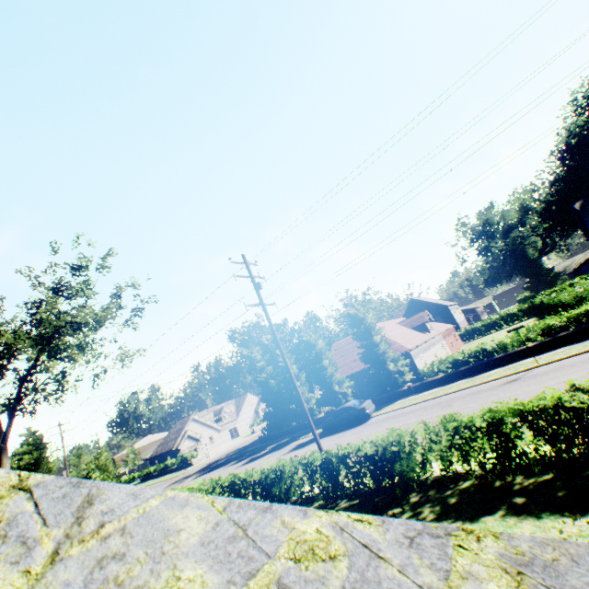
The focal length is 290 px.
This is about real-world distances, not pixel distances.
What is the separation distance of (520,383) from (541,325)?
292 inches

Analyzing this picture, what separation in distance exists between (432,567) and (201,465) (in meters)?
48.7

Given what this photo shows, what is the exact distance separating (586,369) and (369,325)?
16.0m

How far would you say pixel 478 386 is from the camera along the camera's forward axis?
18.9m

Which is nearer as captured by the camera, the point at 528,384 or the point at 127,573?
the point at 127,573

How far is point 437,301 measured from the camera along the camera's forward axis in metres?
60.2

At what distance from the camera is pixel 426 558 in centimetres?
79

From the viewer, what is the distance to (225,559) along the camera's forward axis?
28.0 inches

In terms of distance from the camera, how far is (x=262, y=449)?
30875mm

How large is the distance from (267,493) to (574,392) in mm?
11847

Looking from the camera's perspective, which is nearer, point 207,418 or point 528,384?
point 528,384

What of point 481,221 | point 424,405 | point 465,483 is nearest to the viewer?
point 465,483

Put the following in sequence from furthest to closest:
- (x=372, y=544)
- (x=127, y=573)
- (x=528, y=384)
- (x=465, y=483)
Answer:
(x=528, y=384) → (x=465, y=483) → (x=372, y=544) → (x=127, y=573)

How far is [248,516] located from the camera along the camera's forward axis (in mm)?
833

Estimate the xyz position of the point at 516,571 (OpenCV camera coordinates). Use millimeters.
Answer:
(595, 741, 789)

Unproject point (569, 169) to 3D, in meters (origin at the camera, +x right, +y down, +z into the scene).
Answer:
(43.14, -19.58, 46.25)

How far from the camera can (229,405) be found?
69.4 meters

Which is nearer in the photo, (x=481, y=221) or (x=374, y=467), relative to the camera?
(x=374, y=467)

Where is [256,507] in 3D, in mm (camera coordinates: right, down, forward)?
(-112, 627, 866)

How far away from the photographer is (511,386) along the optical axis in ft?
52.2

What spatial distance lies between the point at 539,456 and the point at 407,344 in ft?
78.1

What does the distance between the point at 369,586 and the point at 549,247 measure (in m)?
97.5

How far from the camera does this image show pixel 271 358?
40.2m
